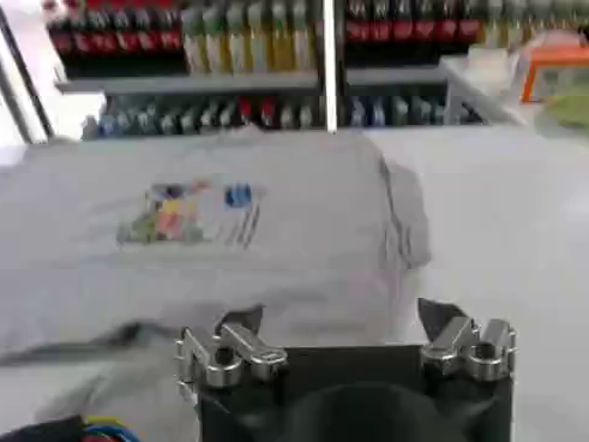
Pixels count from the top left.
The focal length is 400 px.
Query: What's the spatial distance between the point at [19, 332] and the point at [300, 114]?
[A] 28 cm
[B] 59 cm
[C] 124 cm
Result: [C] 124 cm
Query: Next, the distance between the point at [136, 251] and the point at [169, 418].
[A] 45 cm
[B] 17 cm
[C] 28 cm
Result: [B] 17 cm
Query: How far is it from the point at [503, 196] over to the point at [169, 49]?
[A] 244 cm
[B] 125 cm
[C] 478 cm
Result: [B] 125 cm
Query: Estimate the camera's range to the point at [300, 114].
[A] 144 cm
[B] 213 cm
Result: [A] 144 cm
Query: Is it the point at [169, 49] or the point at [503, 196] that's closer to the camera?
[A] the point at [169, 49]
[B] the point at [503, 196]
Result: [B] the point at [503, 196]
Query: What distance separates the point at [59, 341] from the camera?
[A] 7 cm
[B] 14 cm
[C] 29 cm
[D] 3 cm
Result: [C] 29 cm
